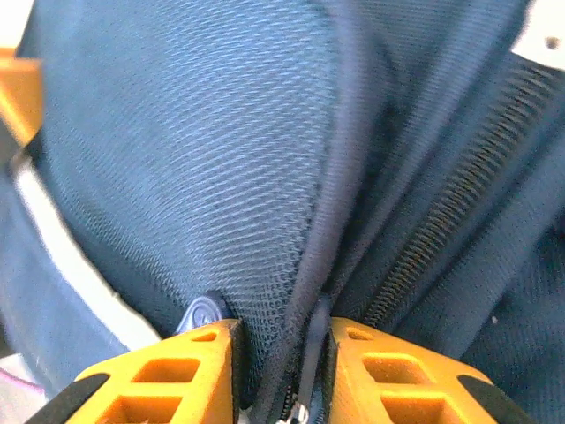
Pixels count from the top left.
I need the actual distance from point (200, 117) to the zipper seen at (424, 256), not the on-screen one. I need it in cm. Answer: ~7.1cm
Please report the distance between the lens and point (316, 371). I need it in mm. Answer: ~83mm
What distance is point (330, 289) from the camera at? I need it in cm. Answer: ~8.7cm
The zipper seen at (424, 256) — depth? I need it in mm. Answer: ~93mm
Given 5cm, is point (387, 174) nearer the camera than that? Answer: no
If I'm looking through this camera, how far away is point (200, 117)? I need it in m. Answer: ~0.094m
